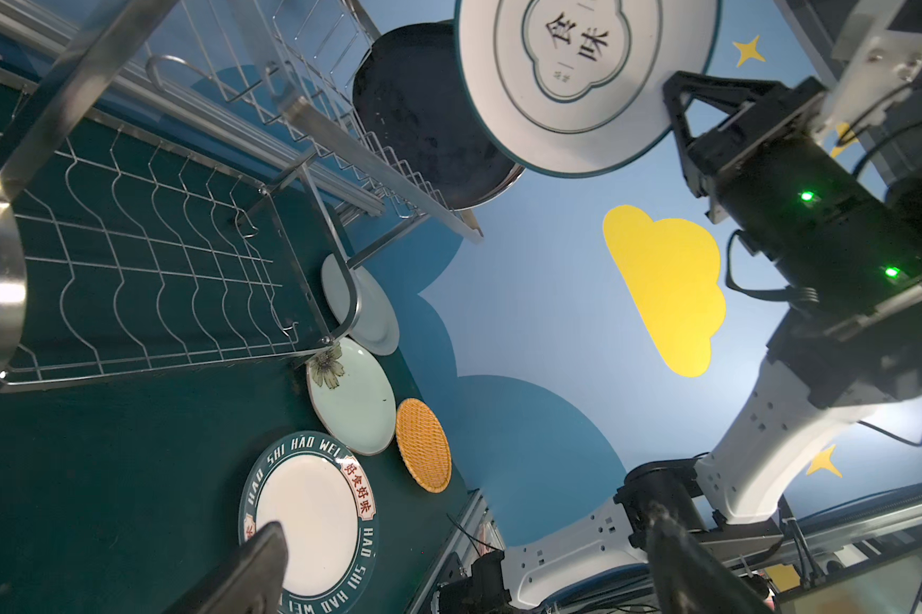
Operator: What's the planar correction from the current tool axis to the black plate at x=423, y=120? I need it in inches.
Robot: 1.8 in to the left / 3.8 in up
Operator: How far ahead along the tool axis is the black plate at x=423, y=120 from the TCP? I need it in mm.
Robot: 359 mm
